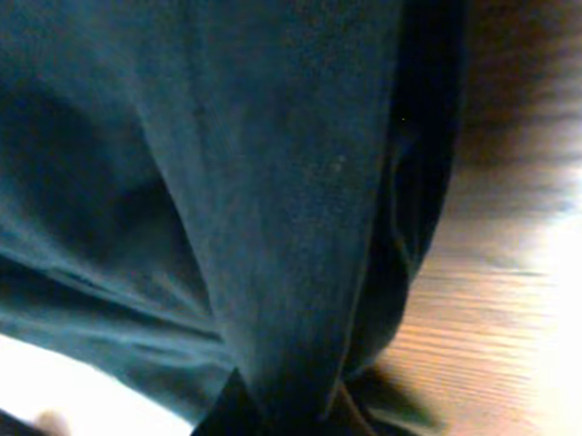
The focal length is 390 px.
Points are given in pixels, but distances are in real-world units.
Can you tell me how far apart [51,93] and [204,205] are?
4.7 centimetres

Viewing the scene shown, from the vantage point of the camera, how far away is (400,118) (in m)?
0.062

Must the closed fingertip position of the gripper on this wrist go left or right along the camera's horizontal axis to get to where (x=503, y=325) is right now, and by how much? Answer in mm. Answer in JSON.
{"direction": "right", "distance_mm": 44}

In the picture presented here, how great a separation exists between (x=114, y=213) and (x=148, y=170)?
0.068 feet

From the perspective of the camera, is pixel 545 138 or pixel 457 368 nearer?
pixel 545 138

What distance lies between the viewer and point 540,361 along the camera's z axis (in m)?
0.079

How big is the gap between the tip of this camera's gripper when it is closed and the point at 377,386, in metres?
0.031

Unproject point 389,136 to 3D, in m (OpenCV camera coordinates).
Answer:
(0.016, -0.013, 0.064)

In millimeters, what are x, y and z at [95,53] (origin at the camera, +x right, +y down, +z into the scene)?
(-39, -33, 77)

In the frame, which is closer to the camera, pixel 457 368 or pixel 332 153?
pixel 332 153

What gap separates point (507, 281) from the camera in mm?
71

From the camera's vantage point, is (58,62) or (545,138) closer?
(545,138)

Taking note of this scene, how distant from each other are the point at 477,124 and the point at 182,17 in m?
0.051

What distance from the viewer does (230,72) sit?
6.7 centimetres

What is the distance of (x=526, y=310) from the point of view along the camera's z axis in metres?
0.073

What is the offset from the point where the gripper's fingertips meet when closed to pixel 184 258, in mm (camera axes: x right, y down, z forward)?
(-24, -24, 2)

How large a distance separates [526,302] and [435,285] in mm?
16

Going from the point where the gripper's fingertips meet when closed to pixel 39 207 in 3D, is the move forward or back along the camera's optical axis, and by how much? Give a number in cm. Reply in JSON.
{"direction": "forward", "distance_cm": 2.0}

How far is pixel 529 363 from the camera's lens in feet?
0.265

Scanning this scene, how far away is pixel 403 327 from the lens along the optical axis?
9.0 cm

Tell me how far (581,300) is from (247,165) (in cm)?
6.3

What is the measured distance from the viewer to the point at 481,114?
57mm

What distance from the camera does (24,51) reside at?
0.275ft

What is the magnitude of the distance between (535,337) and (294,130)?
0.061 m

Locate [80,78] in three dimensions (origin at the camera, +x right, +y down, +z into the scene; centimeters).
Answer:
(-4.5, -3.0, 8.3)
